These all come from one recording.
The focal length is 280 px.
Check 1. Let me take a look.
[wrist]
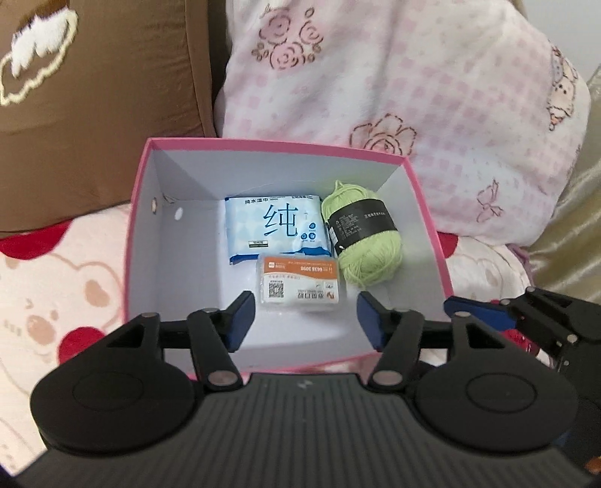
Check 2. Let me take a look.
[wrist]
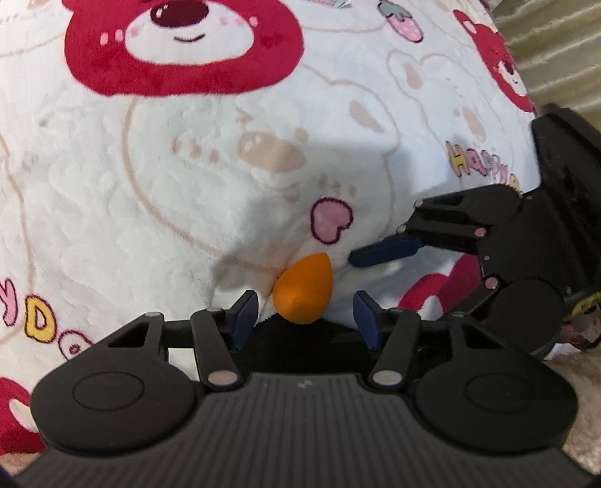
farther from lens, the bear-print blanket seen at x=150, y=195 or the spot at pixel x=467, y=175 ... The spot at pixel x=467, y=175
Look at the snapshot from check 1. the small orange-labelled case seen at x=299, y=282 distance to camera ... 285 mm
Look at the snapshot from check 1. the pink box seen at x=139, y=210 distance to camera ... 210 mm
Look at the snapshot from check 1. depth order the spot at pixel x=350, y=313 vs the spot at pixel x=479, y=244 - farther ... The spot at pixel x=479, y=244
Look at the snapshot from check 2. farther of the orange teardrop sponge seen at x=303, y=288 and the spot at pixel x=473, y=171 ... The spot at pixel x=473, y=171
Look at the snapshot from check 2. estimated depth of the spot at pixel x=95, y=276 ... 146 mm
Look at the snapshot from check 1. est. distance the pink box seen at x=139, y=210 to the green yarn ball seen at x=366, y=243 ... 224 mm
